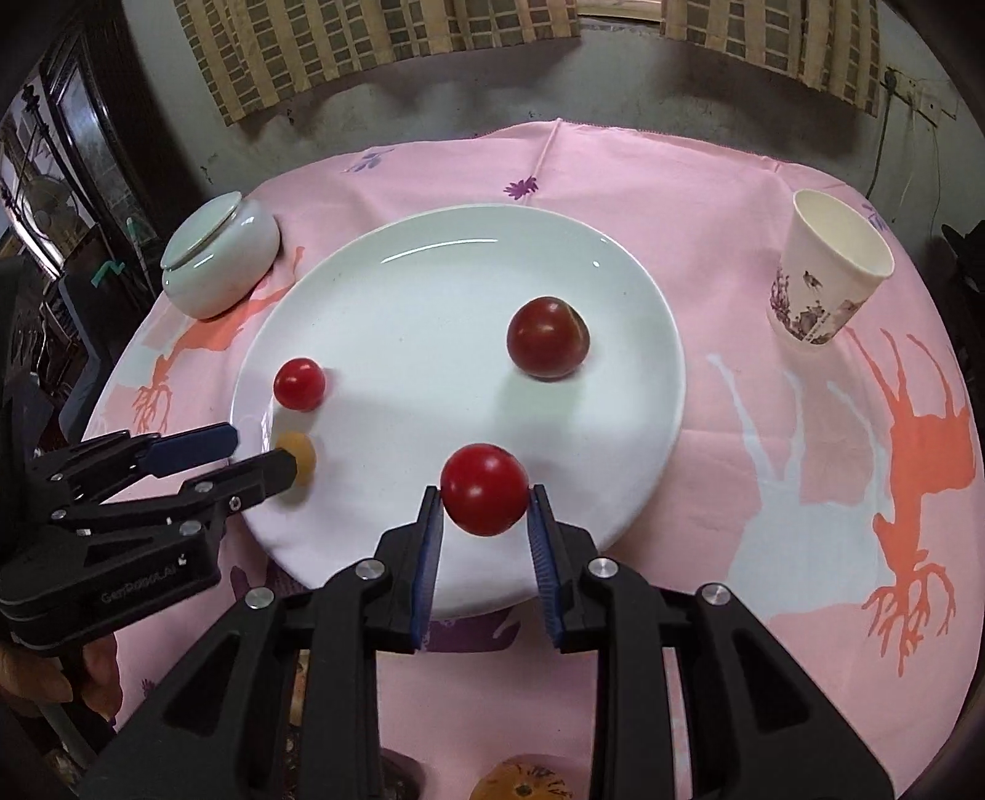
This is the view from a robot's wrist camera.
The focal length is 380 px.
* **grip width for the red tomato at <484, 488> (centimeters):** 2.7
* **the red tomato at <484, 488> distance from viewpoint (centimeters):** 11.1
